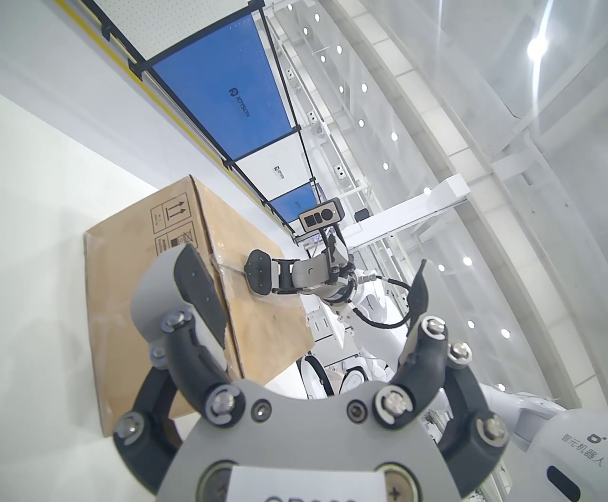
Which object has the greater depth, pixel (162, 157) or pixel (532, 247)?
pixel (532, 247)

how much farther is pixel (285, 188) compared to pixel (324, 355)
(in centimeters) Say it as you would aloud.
one hundred twenty-eight centimetres

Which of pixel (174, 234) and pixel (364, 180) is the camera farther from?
pixel (364, 180)

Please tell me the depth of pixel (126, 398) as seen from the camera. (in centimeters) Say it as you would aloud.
twenty centimetres

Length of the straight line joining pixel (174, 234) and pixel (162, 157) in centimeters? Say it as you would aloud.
one hundred eighty-eight centimetres

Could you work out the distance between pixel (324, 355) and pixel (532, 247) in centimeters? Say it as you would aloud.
five hundred eighty centimetres

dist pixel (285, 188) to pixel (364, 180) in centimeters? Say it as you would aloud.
four hundred fifty-eight centimetres

